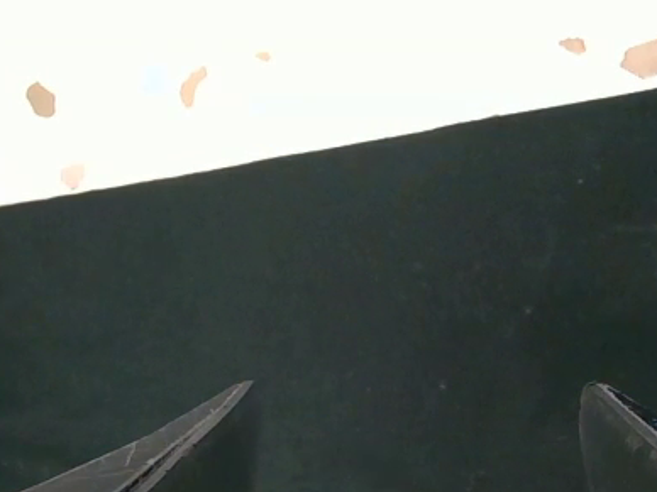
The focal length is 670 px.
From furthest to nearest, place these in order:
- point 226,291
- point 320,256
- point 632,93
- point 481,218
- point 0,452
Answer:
point 0,452, point 226,291, point 320,256, point 481,218, point 632,93

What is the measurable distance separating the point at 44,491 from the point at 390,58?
0.183 m

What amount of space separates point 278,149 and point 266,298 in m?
0.058

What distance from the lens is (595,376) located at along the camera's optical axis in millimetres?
202

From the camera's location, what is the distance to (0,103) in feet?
1.149

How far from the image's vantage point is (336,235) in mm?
252

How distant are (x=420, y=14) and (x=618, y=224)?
0.095 m

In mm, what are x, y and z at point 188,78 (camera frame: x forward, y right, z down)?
(284, -54, -66)

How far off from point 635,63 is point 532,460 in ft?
0.432

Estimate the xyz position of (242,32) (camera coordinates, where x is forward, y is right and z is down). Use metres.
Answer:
(0.268, -0.031, -0.080)

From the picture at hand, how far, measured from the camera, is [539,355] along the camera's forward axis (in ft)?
0.696

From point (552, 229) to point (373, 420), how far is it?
100mm

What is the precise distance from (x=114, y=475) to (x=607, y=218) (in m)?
0.160

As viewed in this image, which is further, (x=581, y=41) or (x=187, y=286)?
(x=187, y=286)

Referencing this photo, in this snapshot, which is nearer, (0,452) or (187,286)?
(187,286)

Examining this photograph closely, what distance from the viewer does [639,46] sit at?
19.0cm

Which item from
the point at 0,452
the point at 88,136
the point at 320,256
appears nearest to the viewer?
the point at 320,256

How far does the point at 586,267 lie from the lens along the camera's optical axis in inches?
7.94

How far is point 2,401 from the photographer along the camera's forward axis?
37.7cm

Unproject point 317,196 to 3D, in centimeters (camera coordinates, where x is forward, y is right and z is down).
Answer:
(25.5, -0.3, -1.8)

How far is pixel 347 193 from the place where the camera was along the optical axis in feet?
0.813

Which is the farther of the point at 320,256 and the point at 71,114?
the point at 71,114

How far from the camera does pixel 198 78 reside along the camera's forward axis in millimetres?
282
